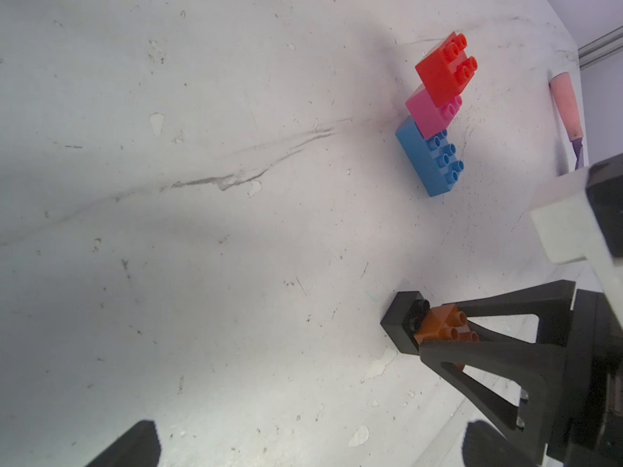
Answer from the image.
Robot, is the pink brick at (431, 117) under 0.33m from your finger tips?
Yes
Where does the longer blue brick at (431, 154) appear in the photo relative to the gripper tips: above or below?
Above
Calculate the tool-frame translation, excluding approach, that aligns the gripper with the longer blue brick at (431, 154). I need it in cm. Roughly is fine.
Right by 9cm, up by 5cm
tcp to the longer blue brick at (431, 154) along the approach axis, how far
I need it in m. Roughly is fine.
0.20m
